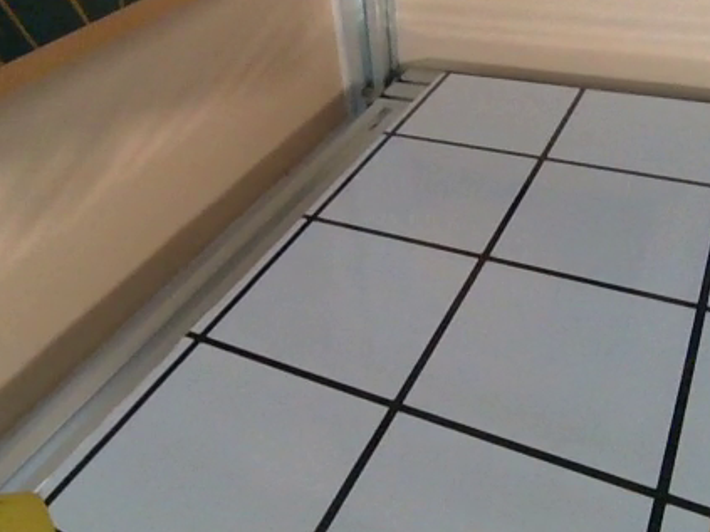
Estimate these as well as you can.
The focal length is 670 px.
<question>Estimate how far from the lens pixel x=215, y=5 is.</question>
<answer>It's roughly 40.2cm from the lens.</answer>
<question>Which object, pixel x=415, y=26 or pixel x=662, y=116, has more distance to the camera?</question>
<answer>Farther: pixel x=415, y=26</answer>
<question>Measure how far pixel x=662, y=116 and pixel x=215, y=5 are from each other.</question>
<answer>Somewhere around 28.3cm.</answer>
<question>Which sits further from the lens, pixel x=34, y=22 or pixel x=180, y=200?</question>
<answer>Pixel x=180, y=200 sits farther back.</answer>
